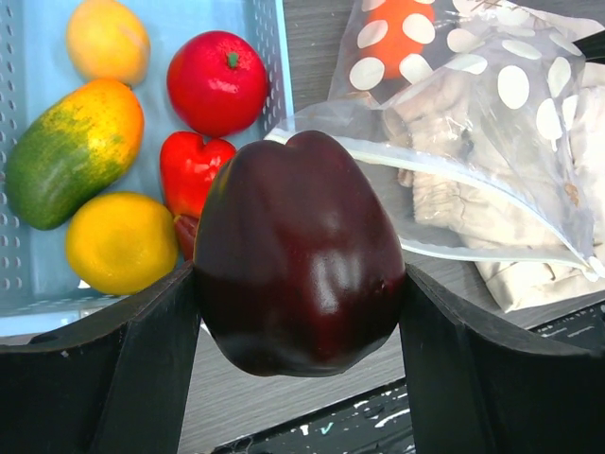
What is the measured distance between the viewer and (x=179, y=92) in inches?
10.79

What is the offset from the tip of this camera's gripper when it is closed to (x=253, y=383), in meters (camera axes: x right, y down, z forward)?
(-0.041, 0.119, 0.176)

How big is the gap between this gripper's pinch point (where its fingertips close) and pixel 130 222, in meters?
0.161

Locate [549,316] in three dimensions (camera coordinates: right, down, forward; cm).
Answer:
(27.9, 9.9, 41.5)

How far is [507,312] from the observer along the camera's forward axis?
0.378 metres

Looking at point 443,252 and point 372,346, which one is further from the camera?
point 443,252

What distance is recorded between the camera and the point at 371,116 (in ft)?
0.780

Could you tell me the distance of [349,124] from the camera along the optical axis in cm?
23.3

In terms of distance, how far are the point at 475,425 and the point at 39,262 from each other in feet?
1.035

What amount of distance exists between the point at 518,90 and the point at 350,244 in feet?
0.726

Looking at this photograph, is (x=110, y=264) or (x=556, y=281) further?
(x=556, y=281)

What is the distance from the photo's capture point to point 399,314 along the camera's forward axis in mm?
126

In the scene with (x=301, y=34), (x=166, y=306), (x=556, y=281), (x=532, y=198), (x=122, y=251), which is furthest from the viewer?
(x=556, y=281)

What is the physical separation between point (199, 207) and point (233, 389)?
0.161 meters

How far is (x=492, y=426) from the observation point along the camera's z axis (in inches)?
2.81

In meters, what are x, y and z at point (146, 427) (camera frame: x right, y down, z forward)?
(-0.039, 0.050, 0.092)

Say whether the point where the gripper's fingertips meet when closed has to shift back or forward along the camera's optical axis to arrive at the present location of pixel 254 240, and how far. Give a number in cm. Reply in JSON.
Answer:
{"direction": "back", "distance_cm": 3.8}

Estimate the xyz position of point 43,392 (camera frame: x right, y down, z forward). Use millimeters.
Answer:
(-40, 25, 57)

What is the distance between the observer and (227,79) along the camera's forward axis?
0.267 meters

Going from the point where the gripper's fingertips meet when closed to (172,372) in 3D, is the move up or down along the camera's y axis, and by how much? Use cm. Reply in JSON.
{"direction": "down", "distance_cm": 2.6}

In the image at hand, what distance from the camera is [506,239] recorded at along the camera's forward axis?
0.368 metres

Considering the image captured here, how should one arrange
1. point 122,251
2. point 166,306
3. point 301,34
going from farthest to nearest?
point 301,34 → point 122,251 → point 166,306

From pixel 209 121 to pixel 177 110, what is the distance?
0.092ft

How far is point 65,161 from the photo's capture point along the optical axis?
0.807 feet

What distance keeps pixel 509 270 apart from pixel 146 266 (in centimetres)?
32.9

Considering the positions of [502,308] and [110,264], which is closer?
[110,264]

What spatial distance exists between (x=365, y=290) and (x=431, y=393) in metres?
0.033
